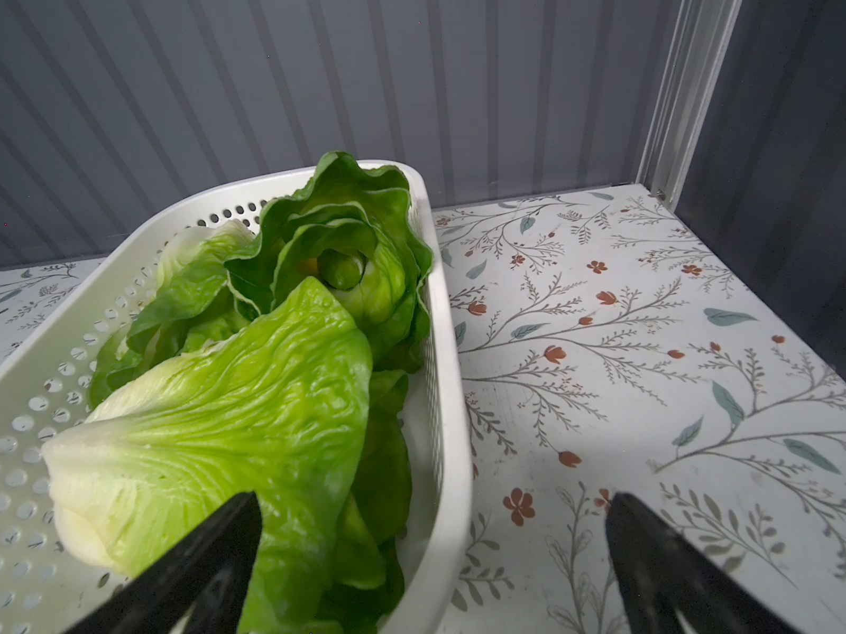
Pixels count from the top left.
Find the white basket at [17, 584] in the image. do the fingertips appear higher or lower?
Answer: higher
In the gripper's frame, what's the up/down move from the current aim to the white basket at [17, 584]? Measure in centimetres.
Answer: down 9.8cm
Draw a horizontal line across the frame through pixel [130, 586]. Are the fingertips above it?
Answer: yes
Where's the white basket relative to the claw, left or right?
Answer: left
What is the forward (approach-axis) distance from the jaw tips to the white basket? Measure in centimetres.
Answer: 3.3cm
